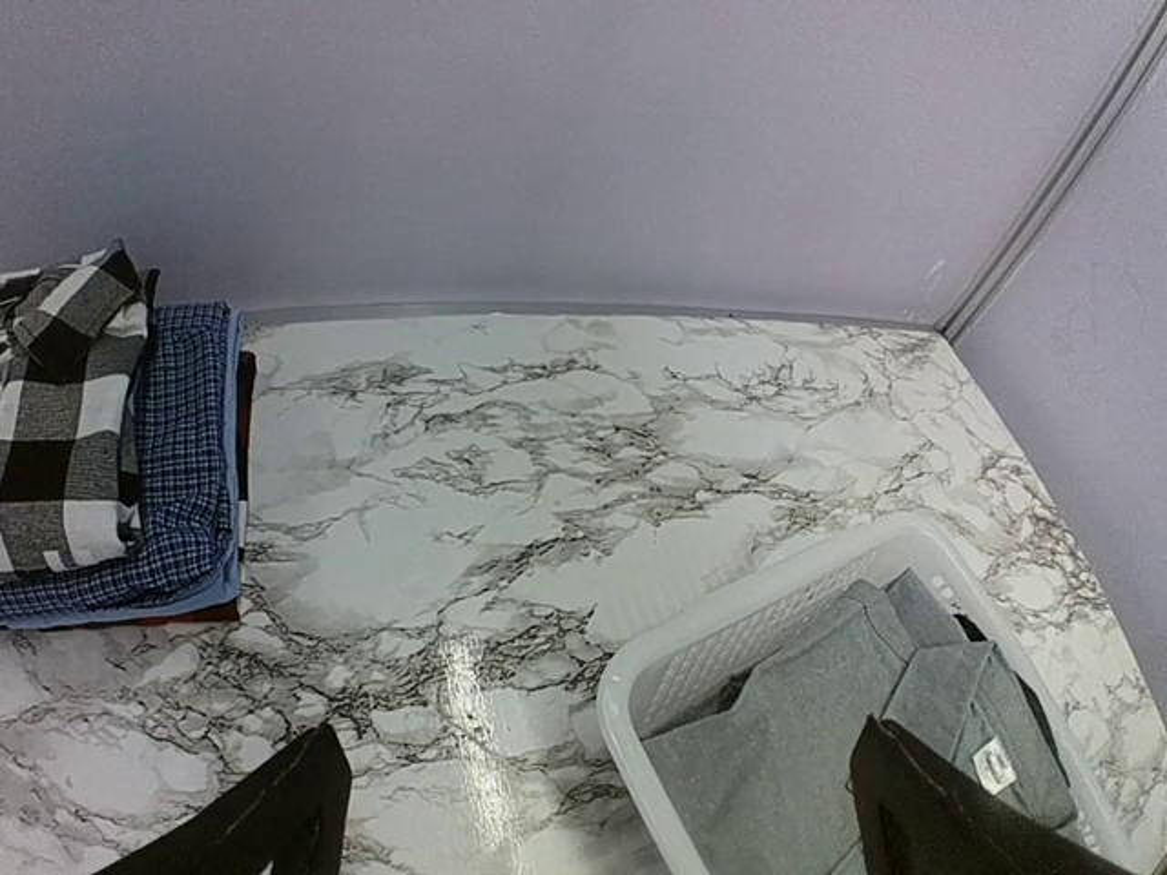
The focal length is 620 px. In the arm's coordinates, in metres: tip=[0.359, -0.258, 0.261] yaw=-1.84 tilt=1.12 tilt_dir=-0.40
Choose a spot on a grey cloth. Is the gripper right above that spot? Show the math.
Grey cloth: at (755, 775)
Where the gripper would land: (477, 831)
Error right in the image ≈ 0.119 m
Error up in the image ≈ 0.023 m
Image right, in the arm's axes = (cos(yaw), sin(yaw)) = (cos(-1.84), sin(-1.84)) = (-0.266, -0.964)
Image up, in the arm's axes = (-sin(yaw), cos(yaw)) = (0.964, -0.266)
Move = error right × image right + error up × image up = 0.119 × (-0.266, -0.964) + 0.023 × (0.964, -0.266) = (-0.009, -0.121) m
New position = tip + move = (0.359, -0.258) + (-0.009, -0.121) = (0.350, -0.379) m
Distance to move = √((-0.009)² + (-0.121)²) = 0.121 m
Lined up (within 0.02 m)? 0.121 ≥ 0.02, so no
